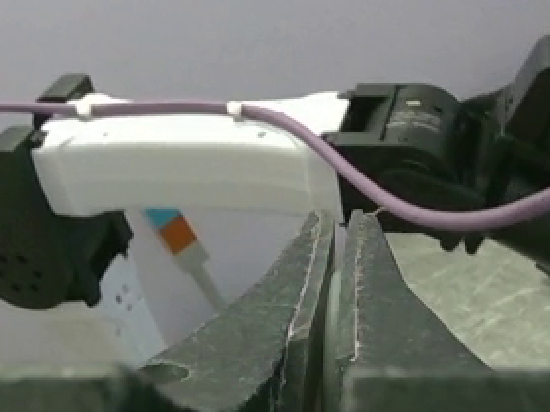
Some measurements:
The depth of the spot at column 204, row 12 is 876 millimeters.
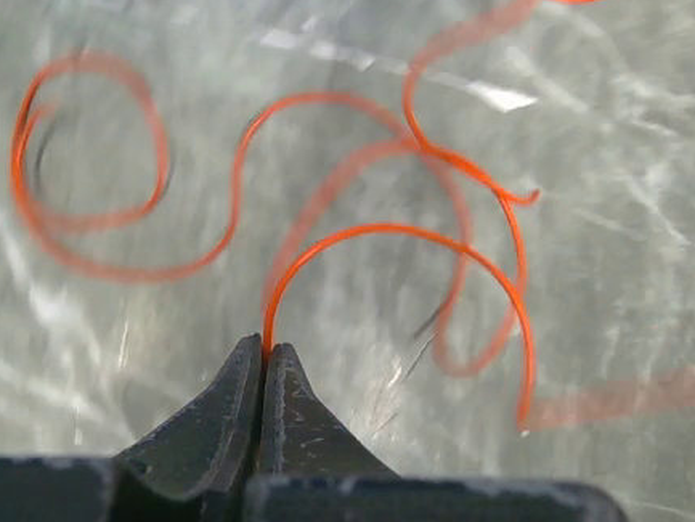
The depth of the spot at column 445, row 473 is 237 millimeters.
